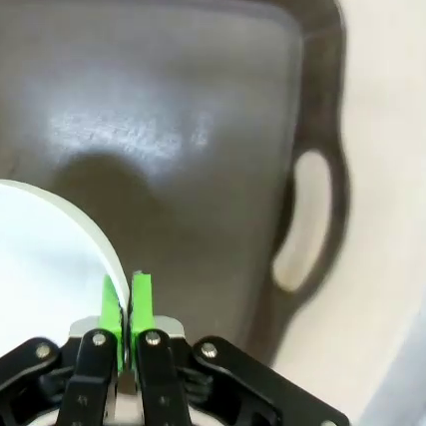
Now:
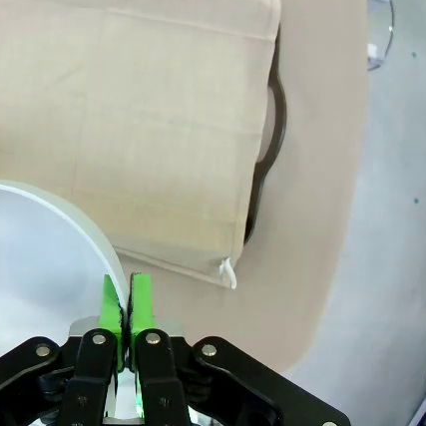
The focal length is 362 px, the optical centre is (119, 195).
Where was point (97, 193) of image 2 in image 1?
hidden
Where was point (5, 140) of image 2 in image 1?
out of view
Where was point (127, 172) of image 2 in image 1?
hidden
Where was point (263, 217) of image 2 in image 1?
[284, 352]
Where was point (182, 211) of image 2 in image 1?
hidden
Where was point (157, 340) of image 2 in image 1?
on the gripper
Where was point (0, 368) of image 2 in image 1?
on the gripper
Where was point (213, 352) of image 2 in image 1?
on the gripper
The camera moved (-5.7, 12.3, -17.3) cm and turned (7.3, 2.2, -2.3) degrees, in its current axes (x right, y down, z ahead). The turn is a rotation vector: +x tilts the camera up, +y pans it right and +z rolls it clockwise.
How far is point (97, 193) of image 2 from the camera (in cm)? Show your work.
In image 1: hidden, so can't triangulate
Depth ≈ 40.7 cm
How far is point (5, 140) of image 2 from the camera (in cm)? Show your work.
In image 1: out of view, so can't triangulate
Depth ≈ 42.5 cm
